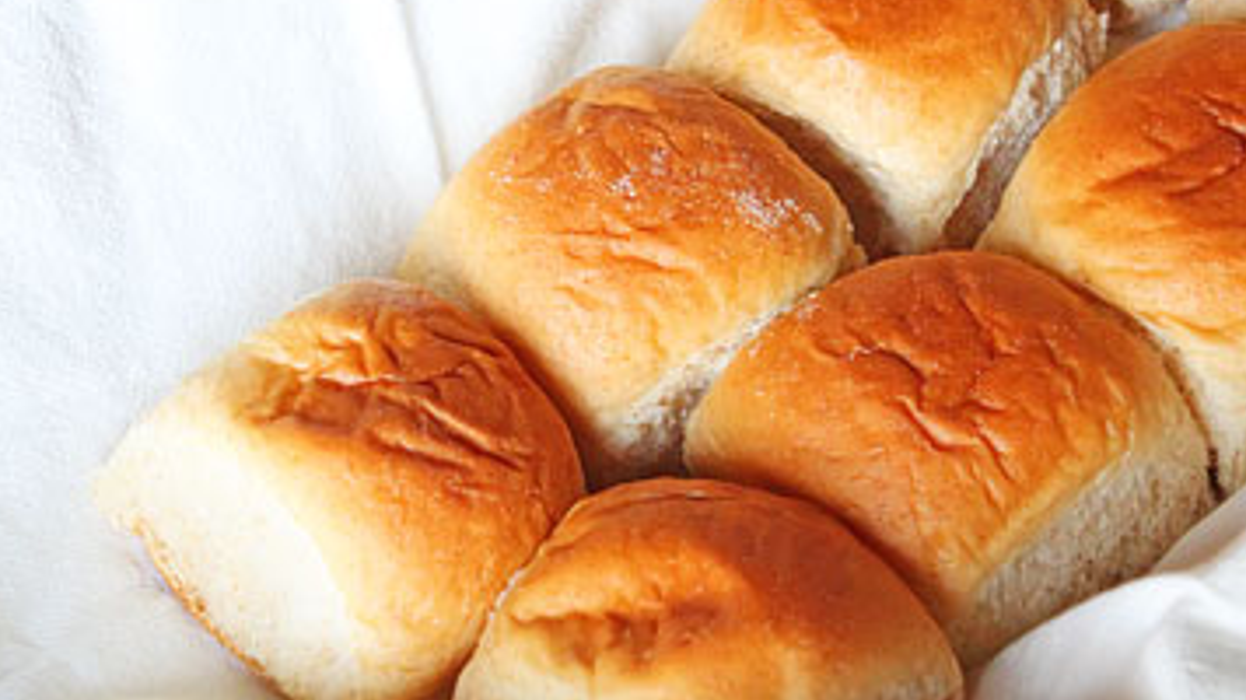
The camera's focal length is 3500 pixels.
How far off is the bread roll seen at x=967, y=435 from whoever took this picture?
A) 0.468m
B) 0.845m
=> A
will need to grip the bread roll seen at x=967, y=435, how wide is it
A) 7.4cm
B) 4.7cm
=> B
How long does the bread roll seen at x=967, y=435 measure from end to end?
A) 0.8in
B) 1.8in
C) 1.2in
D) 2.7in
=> D
